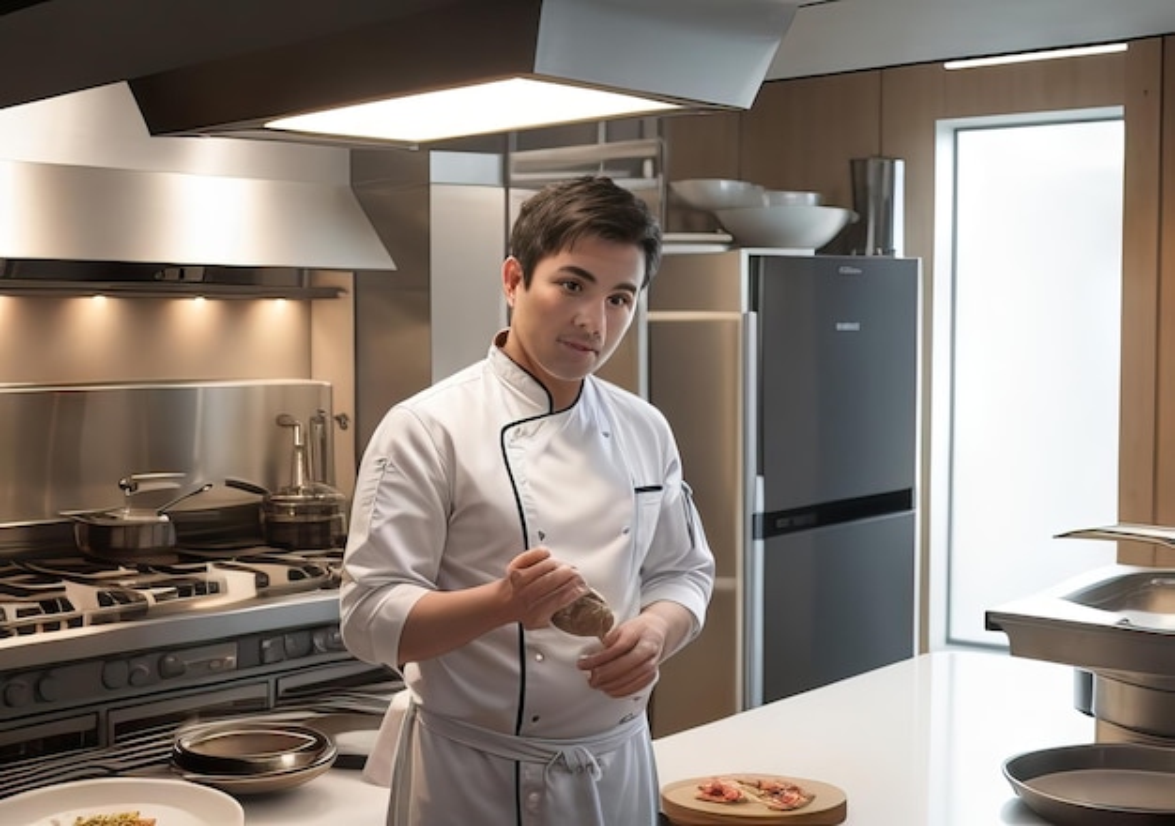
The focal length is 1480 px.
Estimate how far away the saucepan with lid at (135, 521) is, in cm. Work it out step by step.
Edges: (65, 515), (214, 483)
Actual size: about 34.8 cm
Apparent size = sqrt((214 - 65)^2 + (515 - 483)^2) = 152 px
Depth = focal length * actual size / apparent size = 1480 * 34.8 / 152 = 338.8 cm
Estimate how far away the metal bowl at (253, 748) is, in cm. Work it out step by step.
Edges: (172, 748), (334, 748)
Actual size: about 22.2 cm
Apparent size = 334 - 172 = 162 px
Depth = focal length * actual size / apparent size = 1480 * 22.2 / 162 = 202.8 cm
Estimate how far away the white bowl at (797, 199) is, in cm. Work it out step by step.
Edges: (765, 198), (822, 198)
Actual size: about 17.3 cm
Apparent size = 822 - 765 = 57 px
Depth = focal length * actual size / apparent size = 1480 * 17.3 / 57 = 449.2 cm
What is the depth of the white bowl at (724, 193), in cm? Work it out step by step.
Edges: (674, 195), (766, 195)
Actual size: about 27.9 cm
Apparent size = 766 - 674 = 92 px
Depth = focal length * actual size / apparent size = 1480 * 27.9 / 92 = 448.8 cm
